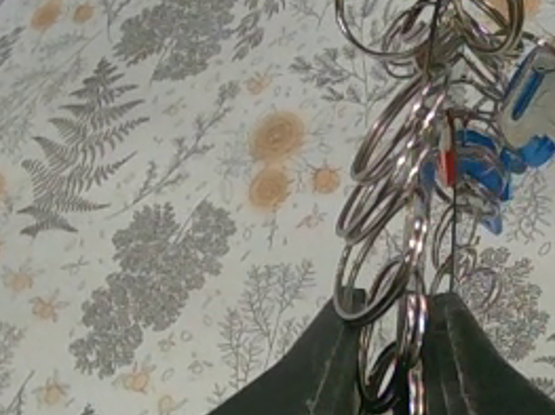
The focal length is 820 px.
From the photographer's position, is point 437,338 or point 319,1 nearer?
point 437,338

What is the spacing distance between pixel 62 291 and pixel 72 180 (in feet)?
0.296

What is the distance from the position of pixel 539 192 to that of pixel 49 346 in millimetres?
319

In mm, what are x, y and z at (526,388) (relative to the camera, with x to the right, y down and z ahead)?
(29, 21, 94)

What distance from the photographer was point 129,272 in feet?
1.802

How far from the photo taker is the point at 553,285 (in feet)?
1.395

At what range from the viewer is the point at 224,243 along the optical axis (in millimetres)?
530

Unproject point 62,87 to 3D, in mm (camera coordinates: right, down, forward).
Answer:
(-165, -94, 673)

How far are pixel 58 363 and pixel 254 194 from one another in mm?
160

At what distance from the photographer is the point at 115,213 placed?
0.581 meters

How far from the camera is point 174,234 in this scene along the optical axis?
0.550 m

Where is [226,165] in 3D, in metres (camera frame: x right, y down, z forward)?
(-0.032, -0.028, 0.562)

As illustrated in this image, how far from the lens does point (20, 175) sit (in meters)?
0.639

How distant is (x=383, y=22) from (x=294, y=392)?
0.506 metres

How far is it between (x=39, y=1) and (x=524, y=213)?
1.596 feet

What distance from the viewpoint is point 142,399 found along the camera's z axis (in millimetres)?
496

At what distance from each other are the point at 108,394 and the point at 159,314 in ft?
0.180

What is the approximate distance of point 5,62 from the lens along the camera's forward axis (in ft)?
2.360

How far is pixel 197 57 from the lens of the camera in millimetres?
629
